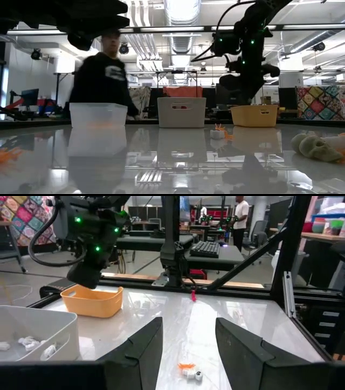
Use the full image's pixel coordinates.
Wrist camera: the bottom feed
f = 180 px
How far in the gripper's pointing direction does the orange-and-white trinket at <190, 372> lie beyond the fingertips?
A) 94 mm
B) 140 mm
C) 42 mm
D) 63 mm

B

